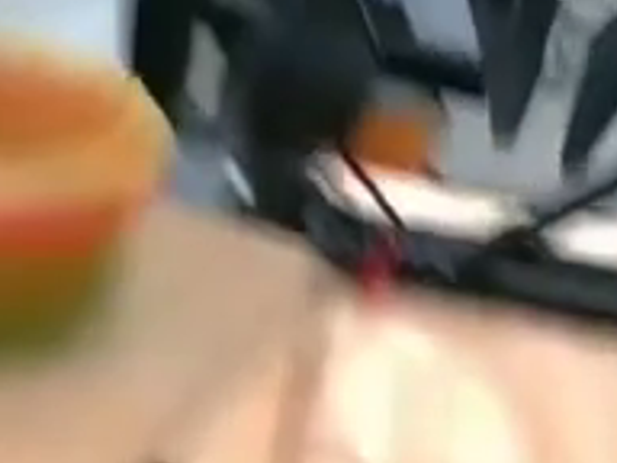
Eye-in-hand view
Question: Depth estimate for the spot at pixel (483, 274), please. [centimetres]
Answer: 73.1 centimetres

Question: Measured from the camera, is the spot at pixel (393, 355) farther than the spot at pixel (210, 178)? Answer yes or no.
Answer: No

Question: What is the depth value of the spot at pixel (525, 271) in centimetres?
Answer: 74.7 centimetres

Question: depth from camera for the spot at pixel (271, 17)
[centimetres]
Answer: 66.1 centimetres

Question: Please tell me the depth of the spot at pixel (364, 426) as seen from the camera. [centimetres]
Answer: 58.1 centimetres

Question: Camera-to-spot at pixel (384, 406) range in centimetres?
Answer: 60.3 centimetres

